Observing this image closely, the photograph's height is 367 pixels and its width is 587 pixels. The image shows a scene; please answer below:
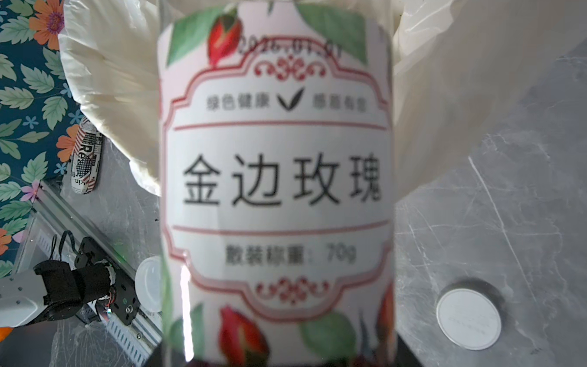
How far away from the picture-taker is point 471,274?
0.370 meters

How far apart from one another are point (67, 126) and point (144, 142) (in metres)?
0.694

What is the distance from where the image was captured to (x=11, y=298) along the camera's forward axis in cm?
42.2

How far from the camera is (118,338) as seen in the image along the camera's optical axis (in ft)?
1.897

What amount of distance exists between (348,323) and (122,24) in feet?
0.774

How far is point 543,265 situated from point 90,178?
754 millimetres

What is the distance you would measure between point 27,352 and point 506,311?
97.1cm

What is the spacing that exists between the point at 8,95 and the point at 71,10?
58.0 cm

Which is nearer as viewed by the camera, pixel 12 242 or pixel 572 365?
pixel 572 365

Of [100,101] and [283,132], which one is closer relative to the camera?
[283,132]

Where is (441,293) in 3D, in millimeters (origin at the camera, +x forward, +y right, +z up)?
(381, 179, -122)

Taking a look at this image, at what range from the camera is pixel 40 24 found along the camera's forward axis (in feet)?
1.761

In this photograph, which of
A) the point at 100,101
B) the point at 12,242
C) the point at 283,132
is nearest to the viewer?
the point at 283,132

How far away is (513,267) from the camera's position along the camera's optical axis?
35.6cm

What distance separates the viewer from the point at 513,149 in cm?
35.4

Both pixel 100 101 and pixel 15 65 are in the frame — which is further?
pixel 15 65

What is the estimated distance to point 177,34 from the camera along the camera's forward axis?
0.058 meters

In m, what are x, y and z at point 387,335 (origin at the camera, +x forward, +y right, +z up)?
(0.065, 0.019, -0.029)

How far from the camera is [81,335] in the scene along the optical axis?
0.620 metres

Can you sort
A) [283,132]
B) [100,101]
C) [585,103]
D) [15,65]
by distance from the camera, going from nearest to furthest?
1. [283,132]
2. [100,101]
3. [585,103]
4. [15,65]

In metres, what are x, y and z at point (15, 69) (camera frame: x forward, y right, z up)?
(0.537, -0.567, 0.216)

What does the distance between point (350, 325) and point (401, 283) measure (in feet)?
1.228

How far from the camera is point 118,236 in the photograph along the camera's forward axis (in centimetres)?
58.5
